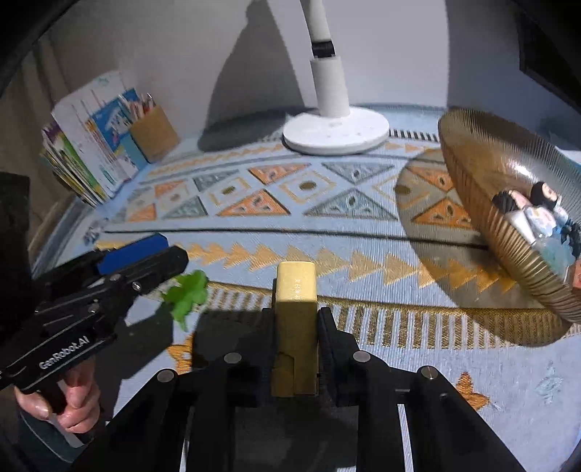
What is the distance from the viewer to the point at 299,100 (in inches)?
13.71

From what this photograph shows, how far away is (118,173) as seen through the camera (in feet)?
1.30

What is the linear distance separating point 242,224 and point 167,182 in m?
0.23

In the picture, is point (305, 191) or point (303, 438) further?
point (305, 191)

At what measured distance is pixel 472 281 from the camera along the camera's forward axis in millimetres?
131

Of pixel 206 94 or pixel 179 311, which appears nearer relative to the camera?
pixel 179 311

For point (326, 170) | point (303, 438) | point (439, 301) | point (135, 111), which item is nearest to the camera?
point (303, 438)

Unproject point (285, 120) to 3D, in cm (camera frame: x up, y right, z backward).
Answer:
(25.6, -1.5, -36.1)

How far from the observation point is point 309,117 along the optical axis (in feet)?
1.01

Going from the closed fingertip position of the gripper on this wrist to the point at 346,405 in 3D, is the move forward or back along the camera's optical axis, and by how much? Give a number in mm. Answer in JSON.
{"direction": "back", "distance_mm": 64}

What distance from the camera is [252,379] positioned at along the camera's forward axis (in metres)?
0.07

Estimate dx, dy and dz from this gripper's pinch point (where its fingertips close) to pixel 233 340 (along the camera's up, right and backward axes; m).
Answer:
(-0.024, -0.045, -0.022)

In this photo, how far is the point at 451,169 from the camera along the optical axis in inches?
4.78

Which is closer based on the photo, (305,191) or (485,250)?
(485,250)

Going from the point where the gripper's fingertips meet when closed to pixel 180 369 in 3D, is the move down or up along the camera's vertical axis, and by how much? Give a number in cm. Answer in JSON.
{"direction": "down", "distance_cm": 5.2}

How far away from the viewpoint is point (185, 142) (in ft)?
1.43

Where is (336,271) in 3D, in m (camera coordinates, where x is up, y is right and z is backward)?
(-0.011, 0.032, -0.165)

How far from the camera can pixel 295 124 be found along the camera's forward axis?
302 millimetres

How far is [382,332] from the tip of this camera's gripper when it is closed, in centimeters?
5.8

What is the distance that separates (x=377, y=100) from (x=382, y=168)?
0.20 metres

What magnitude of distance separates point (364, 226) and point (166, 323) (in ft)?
0.64

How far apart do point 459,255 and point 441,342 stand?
0.247ft

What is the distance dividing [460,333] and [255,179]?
0.26 m

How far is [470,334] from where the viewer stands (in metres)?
0.11

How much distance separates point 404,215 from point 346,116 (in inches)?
8.17

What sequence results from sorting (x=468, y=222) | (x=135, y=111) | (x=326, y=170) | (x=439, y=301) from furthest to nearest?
(x=135, y=111) > (x=326, y=170) > (x=468, y=222) > (x=439, y=301)

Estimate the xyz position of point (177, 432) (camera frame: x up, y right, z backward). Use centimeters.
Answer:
(-5.8, -3.9, -4.9)
